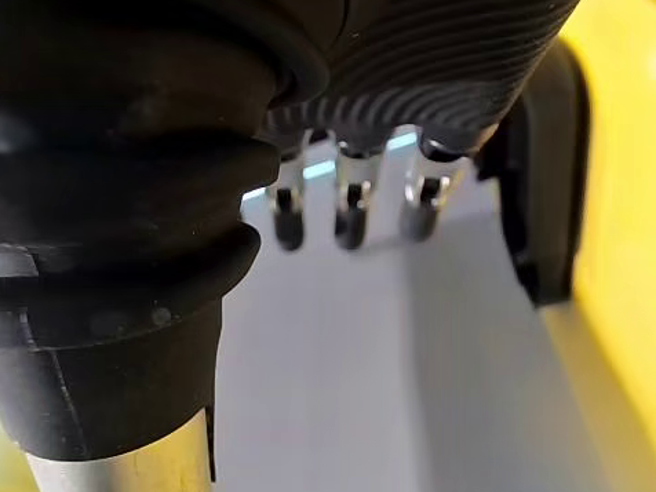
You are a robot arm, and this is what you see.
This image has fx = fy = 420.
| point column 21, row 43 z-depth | 40 millimeters. |
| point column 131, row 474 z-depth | 73 millimeters. |
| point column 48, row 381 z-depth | 62 millimeters. |
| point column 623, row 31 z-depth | 267 millimeters. |
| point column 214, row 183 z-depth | 60 millimeters. |
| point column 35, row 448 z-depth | 67 millimeters. |
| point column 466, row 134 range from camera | 125 millimeters. |
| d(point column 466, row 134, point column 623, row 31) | 213 millimeters. |
